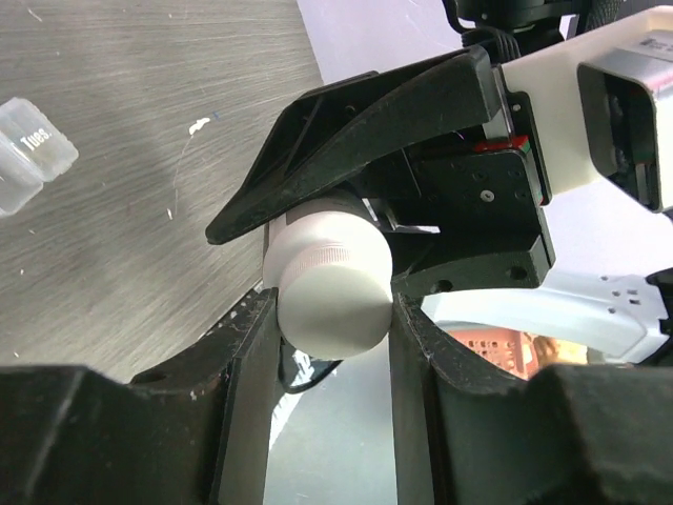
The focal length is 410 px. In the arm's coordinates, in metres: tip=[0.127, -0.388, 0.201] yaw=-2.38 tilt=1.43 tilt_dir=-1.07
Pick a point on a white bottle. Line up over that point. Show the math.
White bottle: at (328, 260)
Where the gripper would land: (46, 340)
Gap right in the picture ≈ -0.021 m (as if seen from straight overhead; perspective puts the point's pixel right of the landing spot)
Gap up in the picture ≈ 0.006 m
Picture right, in the arm's axes = (cos(yaw), sin(yaw)) = (cos(-2.38), sin(-2.38)) = (-0.724, -0.690)
Picture up, in the arm's axes = (-sin(yaw), cos(yaw)) = (0.690, -0.724)
Move = gap right × picture right + gap up × picture up = -0.021 × (-0.724, -0.690) + 0.006 × (0.690, -0.724) = (0.019, 0.010) m
Goal = tip + move = (0.127, -0.388) + (0.019, 0.010) = (0.146, -0.378) m
Length of the move = √(0.019² + 0.010²) = 0.021 m
Lined up already (within 0.02 m)? 0.021 ≥ 0.02, so no
